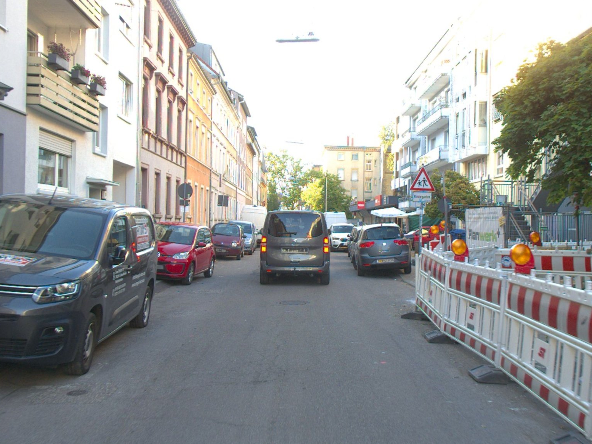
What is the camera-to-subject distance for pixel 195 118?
3724 cm

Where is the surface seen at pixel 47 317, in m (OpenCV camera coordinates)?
(-2.34, 0.86, 5.96)

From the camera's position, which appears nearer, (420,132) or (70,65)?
(70,65)

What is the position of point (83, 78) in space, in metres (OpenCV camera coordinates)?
(-5.30, -3.41, 15.68)

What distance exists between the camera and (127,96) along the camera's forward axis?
75.7 feet

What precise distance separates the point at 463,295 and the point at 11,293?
5.31 metres

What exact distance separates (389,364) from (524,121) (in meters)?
6.05

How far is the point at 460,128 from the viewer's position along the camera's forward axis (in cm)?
3682

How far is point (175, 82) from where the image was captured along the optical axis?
102 ft

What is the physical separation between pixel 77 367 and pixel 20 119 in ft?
28.3

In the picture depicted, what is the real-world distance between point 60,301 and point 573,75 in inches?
338

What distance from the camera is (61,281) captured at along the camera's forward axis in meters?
6.22

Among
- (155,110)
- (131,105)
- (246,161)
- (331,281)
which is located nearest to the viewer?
(331,281)

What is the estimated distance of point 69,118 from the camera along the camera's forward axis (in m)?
15.6

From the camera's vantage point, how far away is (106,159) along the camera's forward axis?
65.1 feet

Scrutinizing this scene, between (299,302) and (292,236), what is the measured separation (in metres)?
3.23

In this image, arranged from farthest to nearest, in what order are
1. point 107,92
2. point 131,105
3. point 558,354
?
point 131,105
point 107,92
point 558,354

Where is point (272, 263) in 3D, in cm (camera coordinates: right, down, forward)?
(-57, 99, 1561)

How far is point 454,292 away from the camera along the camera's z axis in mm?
8491

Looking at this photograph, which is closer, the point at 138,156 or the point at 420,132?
the point at 138,156

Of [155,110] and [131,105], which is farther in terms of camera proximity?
[155,110]

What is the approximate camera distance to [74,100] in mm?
15965

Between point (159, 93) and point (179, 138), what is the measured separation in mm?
5165
